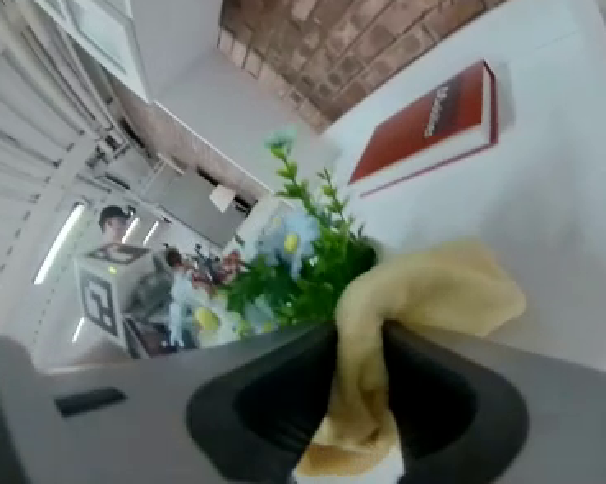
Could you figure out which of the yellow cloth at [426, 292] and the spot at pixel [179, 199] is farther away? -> spot at pixel [179, 199]
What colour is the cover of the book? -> Red
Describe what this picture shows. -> A gripper holds a yellow cloth over a white surface with a red book and a flowering plant on it, with a brick wall and a person in a cap in the background.
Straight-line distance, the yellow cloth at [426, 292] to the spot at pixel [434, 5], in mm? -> 494
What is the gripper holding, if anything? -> The gripper is holding a yellow cloth.
